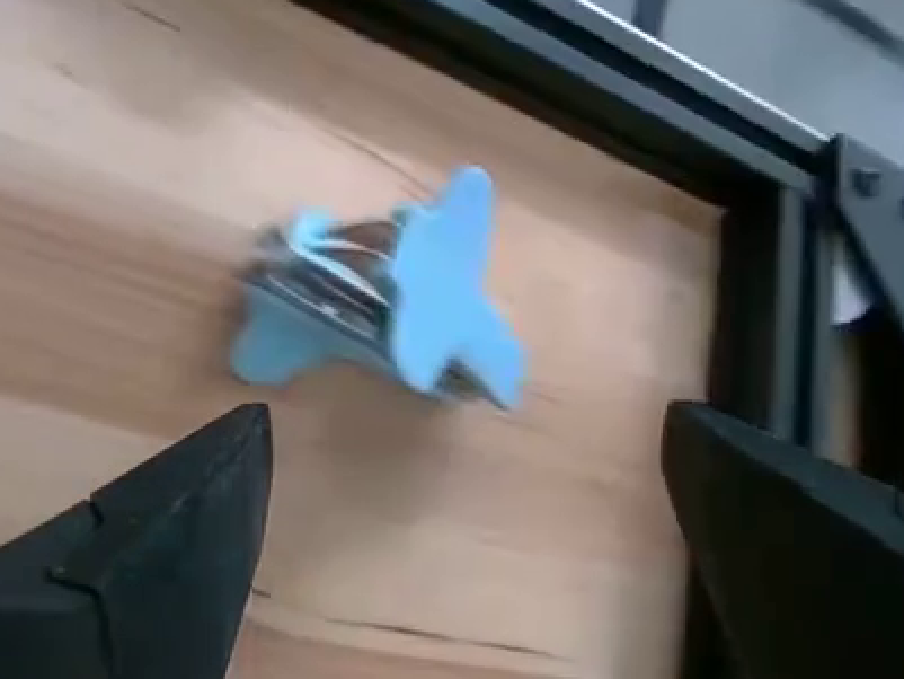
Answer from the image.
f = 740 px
Please state the horizontal and vertical adjustment that aligns the gripper's axis with the light blue staple remover. Reply in plain English. -> 1.8 cm to the left and 1.8 cm up in the gripper frame.
How far does the arm still need to advance before the fingertips are even with the light blue staple remover? Tell me briefly. -> Around 1.0 cm forward.
